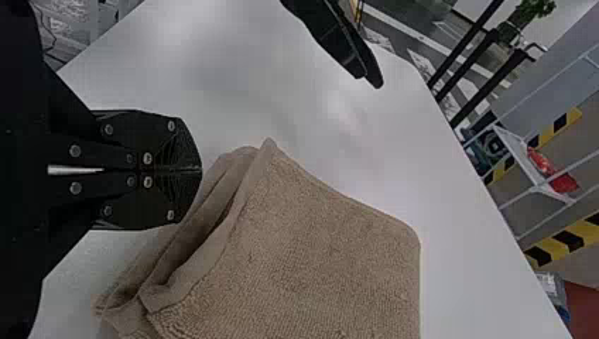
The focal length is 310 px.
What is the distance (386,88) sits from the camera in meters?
0.628

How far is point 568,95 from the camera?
1.927 m

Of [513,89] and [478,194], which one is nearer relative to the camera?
[478,194]

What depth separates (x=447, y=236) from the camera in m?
0.378

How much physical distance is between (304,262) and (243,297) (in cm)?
5.8

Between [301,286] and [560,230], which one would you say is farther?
[560,230]

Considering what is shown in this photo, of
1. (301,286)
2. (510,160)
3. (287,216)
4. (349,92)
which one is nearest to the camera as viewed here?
(301,286)

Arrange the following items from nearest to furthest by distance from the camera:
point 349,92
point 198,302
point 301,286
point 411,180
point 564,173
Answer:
point 198,302, point 301,286, point 411,180, point 349,92, point 564,173

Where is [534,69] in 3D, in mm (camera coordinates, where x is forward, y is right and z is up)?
(2144, 1627, 694)

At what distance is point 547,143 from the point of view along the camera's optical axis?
6.612 feet

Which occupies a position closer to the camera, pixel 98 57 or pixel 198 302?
pixel 198 302

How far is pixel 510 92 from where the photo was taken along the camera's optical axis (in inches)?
90.38

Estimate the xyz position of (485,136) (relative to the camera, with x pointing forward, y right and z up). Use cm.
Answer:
(250.0, 148.6, 26.2)

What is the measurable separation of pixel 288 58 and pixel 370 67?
19.1 centimetres

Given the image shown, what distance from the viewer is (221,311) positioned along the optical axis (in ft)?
0.649

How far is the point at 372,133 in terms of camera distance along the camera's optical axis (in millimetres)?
472

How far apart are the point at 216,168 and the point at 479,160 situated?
2651 millimetres

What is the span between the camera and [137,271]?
7.68 inches

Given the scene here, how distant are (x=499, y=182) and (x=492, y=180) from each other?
0.068 m

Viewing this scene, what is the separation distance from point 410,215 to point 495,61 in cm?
611.5

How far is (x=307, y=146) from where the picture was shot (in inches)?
14.92

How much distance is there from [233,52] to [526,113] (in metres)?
2.371

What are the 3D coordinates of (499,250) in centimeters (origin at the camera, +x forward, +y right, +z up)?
(40.7, 26.1, -11.0)
